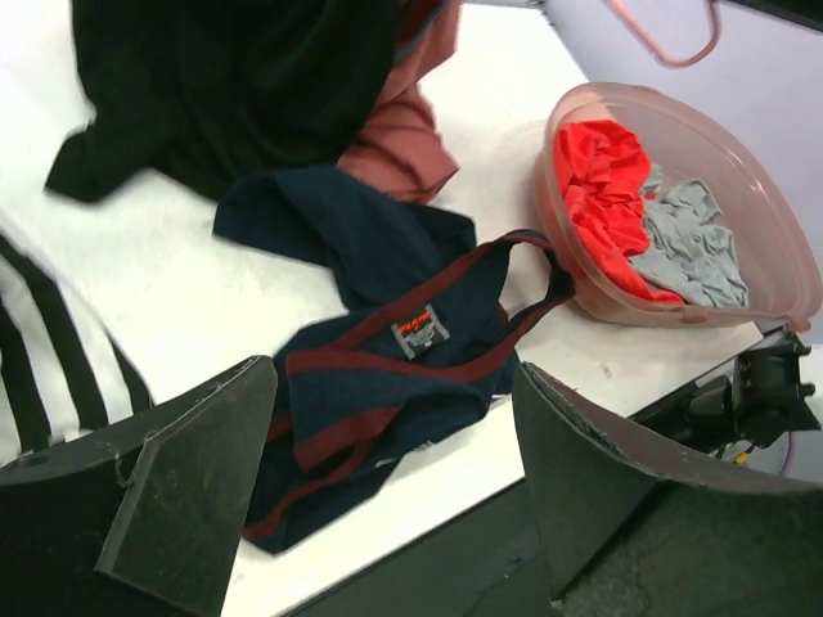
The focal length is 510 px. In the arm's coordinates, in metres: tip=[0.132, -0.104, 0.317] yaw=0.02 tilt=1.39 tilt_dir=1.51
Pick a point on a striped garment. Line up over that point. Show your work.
Striped garment: pixel (70, 384)
Going straight down, the gripper lands at: (256, 502)
Error right in the picture ≈ -0.152 m
Error up in the picture ≈ 0.073 m
Picture right, in the arm's axes = (cos(yaw), sin(yaw)) = (cos(0.02), sin(0.02)) = (1.000, 0.020)
Picture up, in the arm's axes = (-sin(yaw), cos(yaw)) = (-0.020, 1.000)
Move = error right · picture right + error up · picture up = -0.152 · (1.000, 0.020) + 0.073 · (-0.020, 1.000) = (-0.153, 0.070) m
Goal = tip + move = (0.132, -0.104) + (-0.153, 0.070) = (-0.021, -0.034) m
Length of the move = √((-0.153)² + 0.070²) = 0.168 m
Lined up to begin with (within 0.02 m)? 0.168 ≥ 0.02, so no
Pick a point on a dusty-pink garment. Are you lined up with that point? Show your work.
Dusty-pink garment: pixel (399, 154)
Going straight down, the gripper lands at: (256, 502)
Error right in the picture ≈ 0.089 m
Error up in the picture ≈ 0.352 m
Picture right, in the arm's axes = (cos(yaw), sin(yaw)) = (cos(0.02), sin(0.02)) = (1.000, 0.020)
Picture up, in the arm's axes = (-sin(yaw), cos(yaw)) = (-0.020, 1.000)
Move = error right · picture right + error up · picture up = 0.089 · (1.000, 0.020) + 0.352 · (-0.020, 1.000) = (0.082, 0.354) m
Goal = tip + move = (0.132, -0.104) + (0.082, 0.354) = (0.214, 0.250) m
Length of the move = √(0.082² + 0.354²) = 0.363 m
Lined up (within 0.02 m)? 0.363 ≥ 0.02, so no
